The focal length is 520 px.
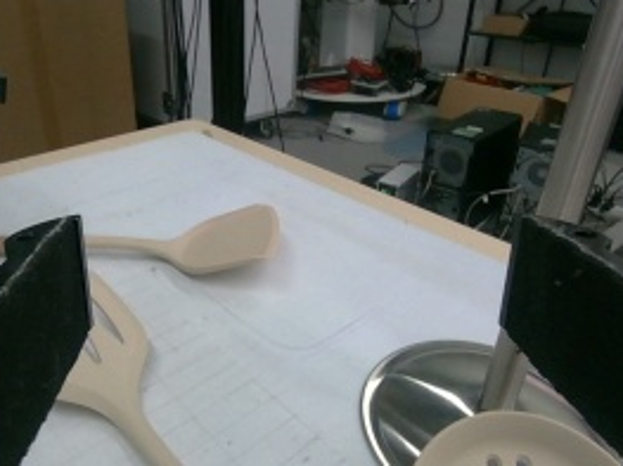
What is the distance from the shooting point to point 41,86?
5.760ft

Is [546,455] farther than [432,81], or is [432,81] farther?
[432,81]

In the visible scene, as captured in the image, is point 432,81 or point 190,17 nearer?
point 190,17

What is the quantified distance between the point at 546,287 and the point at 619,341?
17mm

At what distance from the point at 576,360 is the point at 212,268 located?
0.36m

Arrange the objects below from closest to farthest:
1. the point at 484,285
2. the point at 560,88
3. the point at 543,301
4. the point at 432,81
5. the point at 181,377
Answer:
the point at 543,301, the point at 181,377, the point at 484,285, the point at 560,88, the point at 432,81

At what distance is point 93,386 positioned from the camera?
29.9cm

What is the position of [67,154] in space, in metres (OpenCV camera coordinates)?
(-0.337, -0.108, 0.672)

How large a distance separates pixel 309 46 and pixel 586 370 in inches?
126.34

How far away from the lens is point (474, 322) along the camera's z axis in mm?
412

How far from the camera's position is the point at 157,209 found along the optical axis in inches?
21.45

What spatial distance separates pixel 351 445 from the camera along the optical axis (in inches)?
11.95

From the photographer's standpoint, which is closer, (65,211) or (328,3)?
(65,211)

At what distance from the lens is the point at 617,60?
0.678ft

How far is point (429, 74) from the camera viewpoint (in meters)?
3.29

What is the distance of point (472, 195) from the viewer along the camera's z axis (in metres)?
1.79

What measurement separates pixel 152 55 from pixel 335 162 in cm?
95.7

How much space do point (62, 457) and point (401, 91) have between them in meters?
3.00

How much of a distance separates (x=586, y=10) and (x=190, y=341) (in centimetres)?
319.1

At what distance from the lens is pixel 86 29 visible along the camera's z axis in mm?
1785

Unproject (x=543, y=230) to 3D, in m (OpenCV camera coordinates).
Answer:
(0.040, 0.000, 0.097)

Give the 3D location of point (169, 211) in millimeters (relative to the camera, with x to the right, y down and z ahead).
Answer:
(-154, -23, 543)

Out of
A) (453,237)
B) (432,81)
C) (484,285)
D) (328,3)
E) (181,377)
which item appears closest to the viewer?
(181,377)
